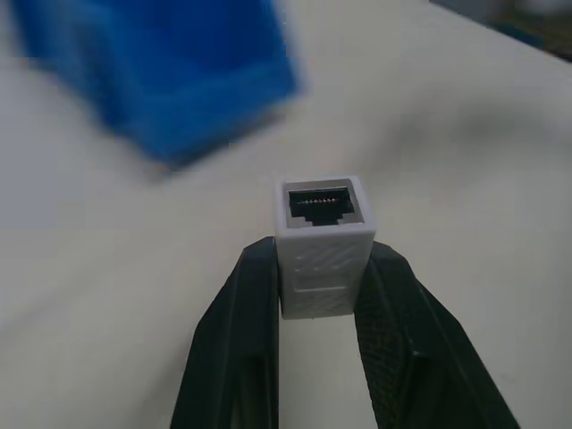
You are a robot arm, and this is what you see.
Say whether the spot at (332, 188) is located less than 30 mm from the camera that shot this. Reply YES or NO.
NO
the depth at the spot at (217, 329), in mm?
63 mm
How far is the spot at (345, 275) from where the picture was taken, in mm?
81 mm
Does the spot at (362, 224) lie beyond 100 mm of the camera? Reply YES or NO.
NO
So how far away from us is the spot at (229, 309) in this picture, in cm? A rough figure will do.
7 cm
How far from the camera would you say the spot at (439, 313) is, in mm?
65 mm
